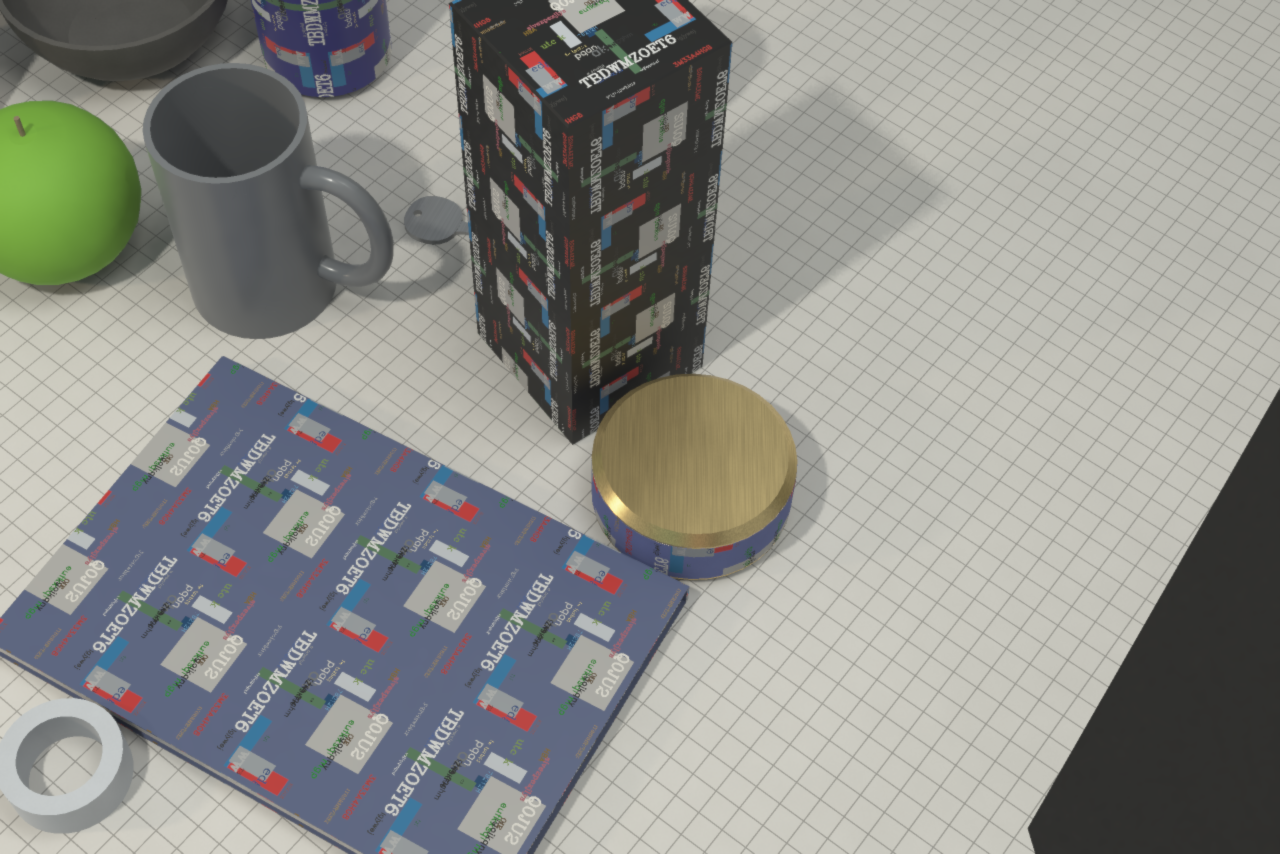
Question: Tell me the distance from the camera to the can seen at (693, 475). Use centimeters. A rough figure will do. Answer in a sentence.
Answer: From the lens, the can seen at (693, 475) is about 72 cm away.

Question: Depth to the spot at (1259, 41), please. Use centimeters. A rough figure will do. Answer in a sentence.
Answer: The distance between the lens and the spot at (1259, 41) is 92 cm.

Question: The key seen at (434, 220) is how far from the can seen at (693, 475) (centimeters)? A rough figure will do. Answer in a sentence.
Answer: The straight-line distance between the can seen at (693, 475) and the key seen at (434, 220) is 20 cm.

Question: How far is the spot at (710, 828) to the mug seen at (259, 216) (centimeters)? A rough figure will do. Reply in plain English.
Answer: Straight-line distance, the spot at (710, 828) to the mug seen at (259, 216): 31 cm.

Question: How far back from the lens is the key seen at (434, 220) (centimeters)? A rough figure will do. Answer in a sentence.
Answer: Measured from the camera, the key seen at (434, 220) is 83 cm away.

